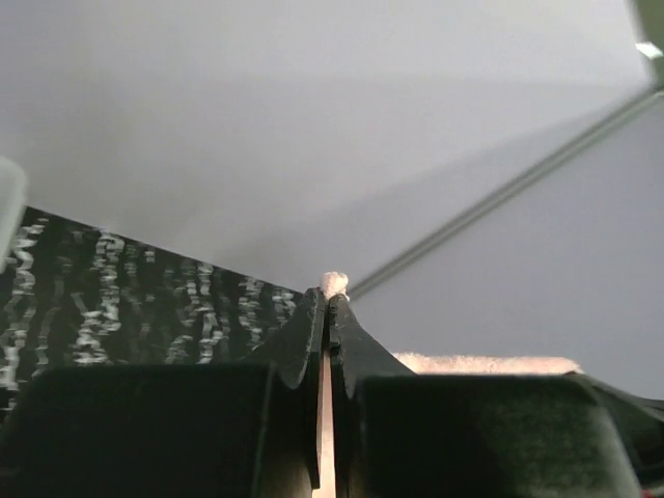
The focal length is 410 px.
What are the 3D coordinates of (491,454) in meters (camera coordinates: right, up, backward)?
(0.012, -0.015, -0.030)

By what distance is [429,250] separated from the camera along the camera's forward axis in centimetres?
107.5

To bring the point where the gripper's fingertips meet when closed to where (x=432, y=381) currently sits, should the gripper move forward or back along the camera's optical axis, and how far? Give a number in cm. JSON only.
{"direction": "back", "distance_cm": 11.5}

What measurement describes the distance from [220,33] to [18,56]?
0.260 m

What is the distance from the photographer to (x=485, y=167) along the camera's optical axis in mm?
894

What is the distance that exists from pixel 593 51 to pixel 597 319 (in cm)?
49.2

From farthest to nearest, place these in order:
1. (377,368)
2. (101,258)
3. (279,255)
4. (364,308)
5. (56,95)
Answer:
(364,308), (279,255), (101,258), (56,95), (377,368)

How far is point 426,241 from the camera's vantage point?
3.516 feet

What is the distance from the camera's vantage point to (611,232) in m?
0.800

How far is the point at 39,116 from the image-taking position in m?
0.589

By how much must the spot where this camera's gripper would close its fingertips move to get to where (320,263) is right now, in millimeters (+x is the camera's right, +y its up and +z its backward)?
(-33, -7, -915)

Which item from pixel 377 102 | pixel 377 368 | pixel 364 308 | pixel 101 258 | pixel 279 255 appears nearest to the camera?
pixel 377 368

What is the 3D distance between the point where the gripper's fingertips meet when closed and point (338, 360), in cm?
6.4

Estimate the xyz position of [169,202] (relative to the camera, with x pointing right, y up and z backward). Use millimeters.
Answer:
(-318, 97, -782)

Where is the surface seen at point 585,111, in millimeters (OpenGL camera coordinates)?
(516, 289, -818)

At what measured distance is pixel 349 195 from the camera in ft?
2.872

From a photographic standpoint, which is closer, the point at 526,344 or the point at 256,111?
the point at 256,111

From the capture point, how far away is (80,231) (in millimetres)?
762

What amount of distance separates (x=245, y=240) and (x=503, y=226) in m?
0.606

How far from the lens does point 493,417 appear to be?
0.105ft

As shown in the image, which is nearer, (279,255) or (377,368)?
(377,368)

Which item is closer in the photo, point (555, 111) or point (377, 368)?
point (377, 368)

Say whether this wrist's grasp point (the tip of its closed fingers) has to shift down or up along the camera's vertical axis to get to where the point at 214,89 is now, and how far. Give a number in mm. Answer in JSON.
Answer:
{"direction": "up", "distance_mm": 269}

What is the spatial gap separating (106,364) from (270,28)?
58.7 centimetres

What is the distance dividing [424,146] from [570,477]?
0.825m

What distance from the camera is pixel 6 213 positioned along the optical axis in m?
0.583

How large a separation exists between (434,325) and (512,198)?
14.12 inches
